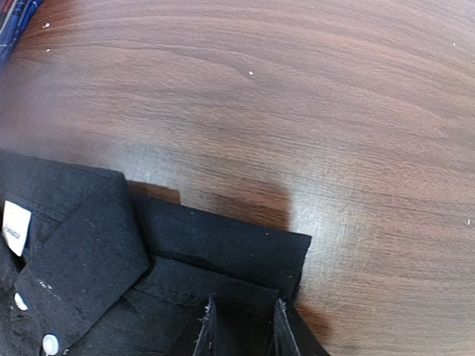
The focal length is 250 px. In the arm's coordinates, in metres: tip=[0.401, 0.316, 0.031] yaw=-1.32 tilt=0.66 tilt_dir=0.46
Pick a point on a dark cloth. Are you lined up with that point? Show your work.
Dark cloth: pixel (117, 271)
Spot straight below the gripper: (245, 311)
Offset right in the image ≈ -0.054 m
Offset up in the image ≈ 0.015 m
Image right, in the arm's axes = (cos(yaw), sin(yaw)) = (cos(-1.32), sin(-1.32)) = (0.248, -0.969)
Image up, in the arm's axes = (-sin(yaw), cos(yaw)) = (0.969, 0.248)
Move = offset right * image right + offset up * image up = -0.054 * (0.248, -0.969) + 0.015 * (0.969, 0.248) = (0.001, 0.056) m
Goal = tip + move = (0.401, 0.316) + (0.001, 0.056) = (0.402, 0.372) m
Length of the move = sqrt(0.001^2 + 0.056^2) = 0.056 m
Lined up (within 0.02 m)? 0.056 >= 0.02, so no
